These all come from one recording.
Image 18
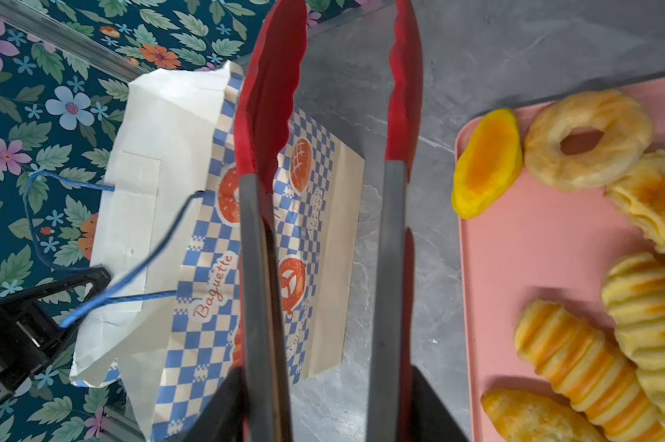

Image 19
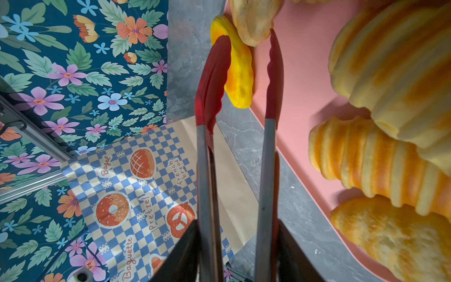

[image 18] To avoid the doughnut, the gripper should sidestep left.
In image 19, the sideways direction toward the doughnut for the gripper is left.
